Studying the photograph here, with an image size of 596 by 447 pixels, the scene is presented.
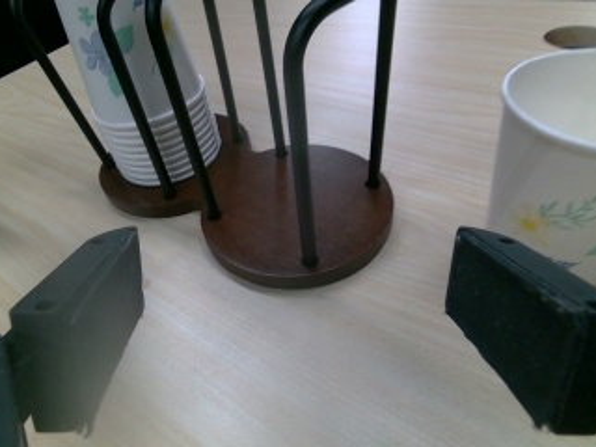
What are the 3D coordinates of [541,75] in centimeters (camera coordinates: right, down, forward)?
(9.8, -6.0, 17.4)

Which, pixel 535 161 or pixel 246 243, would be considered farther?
pixel 246 243

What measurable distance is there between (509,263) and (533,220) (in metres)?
0.091

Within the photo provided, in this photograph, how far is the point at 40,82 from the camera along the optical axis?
42.5cm

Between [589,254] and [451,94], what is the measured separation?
186 mm

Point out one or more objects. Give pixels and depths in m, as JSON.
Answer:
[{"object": "loose paper cup", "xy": [576, 148], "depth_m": 0.132}]

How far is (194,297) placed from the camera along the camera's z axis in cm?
20.0

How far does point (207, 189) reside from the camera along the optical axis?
0.211 meters

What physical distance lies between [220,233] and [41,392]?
15.5 cm

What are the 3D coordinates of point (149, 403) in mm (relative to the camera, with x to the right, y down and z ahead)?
(-62, 75, 164)

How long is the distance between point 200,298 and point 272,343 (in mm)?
46

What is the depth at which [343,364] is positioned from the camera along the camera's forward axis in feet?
0.558

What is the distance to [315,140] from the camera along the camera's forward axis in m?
0.288

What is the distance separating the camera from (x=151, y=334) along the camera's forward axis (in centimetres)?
18.7

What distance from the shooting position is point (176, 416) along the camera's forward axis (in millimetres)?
159

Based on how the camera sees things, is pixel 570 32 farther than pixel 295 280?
Yes

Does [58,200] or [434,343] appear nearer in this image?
[434,343]

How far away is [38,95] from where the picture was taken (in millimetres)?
401
